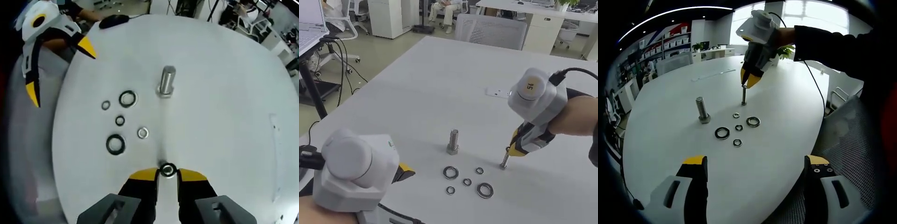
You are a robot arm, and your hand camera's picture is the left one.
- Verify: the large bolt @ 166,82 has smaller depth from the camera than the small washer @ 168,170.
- no
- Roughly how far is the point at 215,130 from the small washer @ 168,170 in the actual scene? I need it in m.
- Just about 0.130 m.
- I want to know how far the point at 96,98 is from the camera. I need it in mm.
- 216 mm from the camera.
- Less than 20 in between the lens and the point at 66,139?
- yes
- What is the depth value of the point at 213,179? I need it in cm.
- Around 16.0 cm.
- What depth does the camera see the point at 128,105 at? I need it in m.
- Roughly 0.209 m from the viewpoint.
